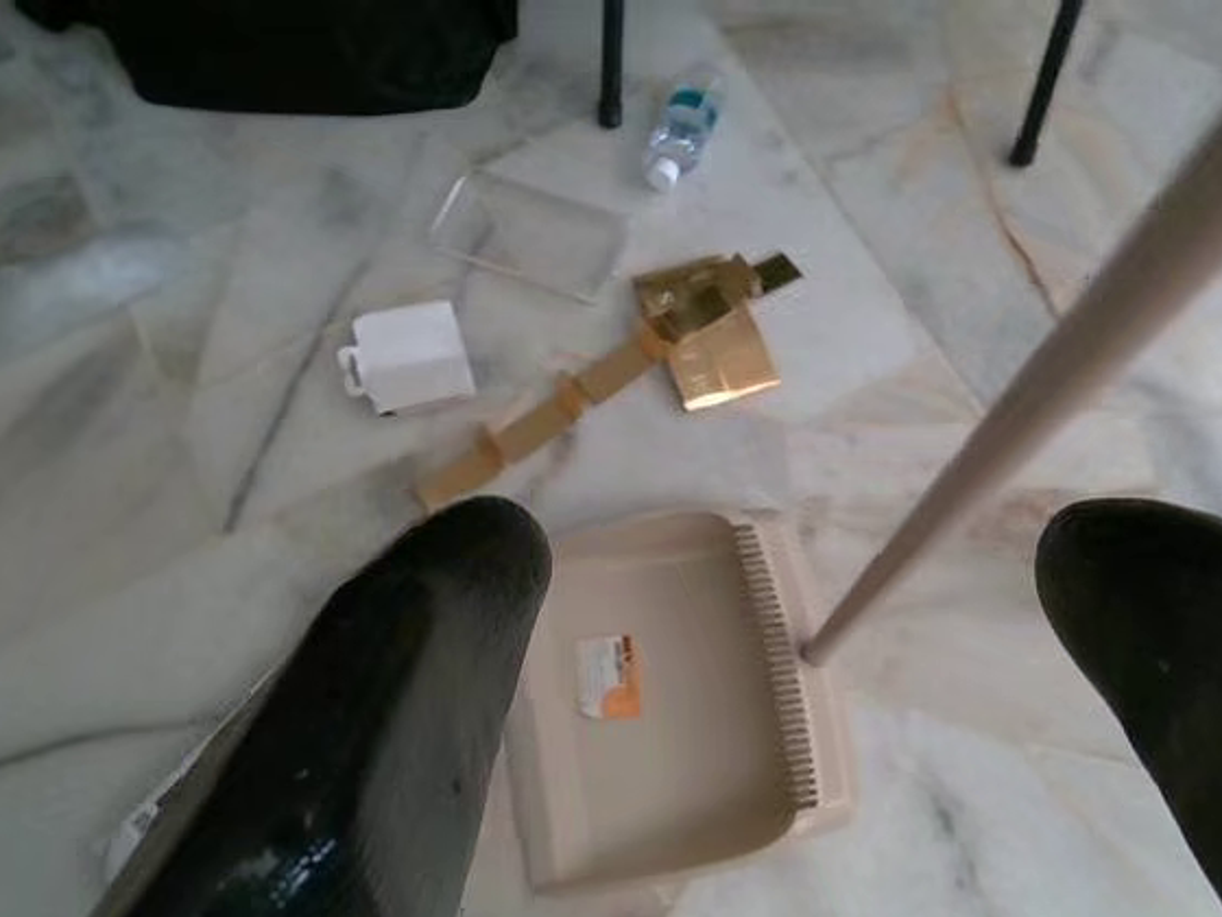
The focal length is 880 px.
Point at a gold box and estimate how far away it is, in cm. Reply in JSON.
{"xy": [714, 328], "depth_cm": 75.9}
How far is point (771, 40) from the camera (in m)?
0.90
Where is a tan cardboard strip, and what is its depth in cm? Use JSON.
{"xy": [529, 426], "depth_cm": 72.9}
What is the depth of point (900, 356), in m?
0.79
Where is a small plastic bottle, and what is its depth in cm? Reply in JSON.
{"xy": [679, 134], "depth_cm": 82.3}
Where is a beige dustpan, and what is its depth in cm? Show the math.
Pixel: (671, 721)
Edges: (633, 519), (699, 871)
Span in pixels = √((699 - 633)² + (871 - 519)²) = 358 px
True span ≈ 26.1 cm
Depth = focal length × true span / span in pixels = 880 × 26.1 / 358 = 64.2 cm
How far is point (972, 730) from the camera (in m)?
0.68
